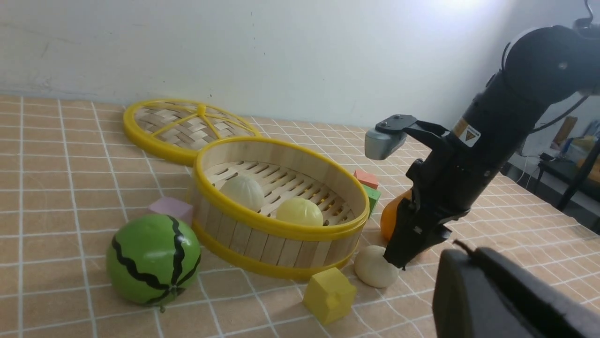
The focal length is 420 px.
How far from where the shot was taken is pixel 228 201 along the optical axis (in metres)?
0.426

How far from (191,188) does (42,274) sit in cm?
16.3

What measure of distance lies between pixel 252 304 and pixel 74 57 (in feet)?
1.552

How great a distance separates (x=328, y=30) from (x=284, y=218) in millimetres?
500

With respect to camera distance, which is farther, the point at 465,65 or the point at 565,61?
the point at 465,65

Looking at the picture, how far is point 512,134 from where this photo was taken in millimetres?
365

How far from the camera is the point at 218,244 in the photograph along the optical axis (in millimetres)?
445

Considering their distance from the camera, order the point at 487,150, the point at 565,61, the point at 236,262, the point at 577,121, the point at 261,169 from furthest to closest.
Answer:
the point at 577,121, the point at 261,169, the point at 236,262, the point at 487,150, the point at 565,61

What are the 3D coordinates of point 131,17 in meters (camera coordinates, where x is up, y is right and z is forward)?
(0.236, -0.257, 0.641)

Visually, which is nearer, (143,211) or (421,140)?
(421,140)

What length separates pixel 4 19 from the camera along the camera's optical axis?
0.563 meters

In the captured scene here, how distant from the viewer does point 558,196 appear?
3.922ft

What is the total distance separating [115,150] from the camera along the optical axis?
0.568 m

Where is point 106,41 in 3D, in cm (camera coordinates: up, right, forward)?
(20.1, -29.4, 64.1)

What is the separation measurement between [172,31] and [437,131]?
469mm

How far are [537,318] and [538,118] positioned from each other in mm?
317

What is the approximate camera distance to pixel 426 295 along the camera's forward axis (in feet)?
1.655

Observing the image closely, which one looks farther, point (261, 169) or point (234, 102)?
point (234, 102)

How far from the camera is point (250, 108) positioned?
2.735 ft

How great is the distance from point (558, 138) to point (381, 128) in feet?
4.010

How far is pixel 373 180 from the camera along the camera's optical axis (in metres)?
0.663

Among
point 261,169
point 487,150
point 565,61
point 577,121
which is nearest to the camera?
point 565,61

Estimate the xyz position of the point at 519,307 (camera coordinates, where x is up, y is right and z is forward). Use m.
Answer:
(-0.028, 0.046, 0.089)
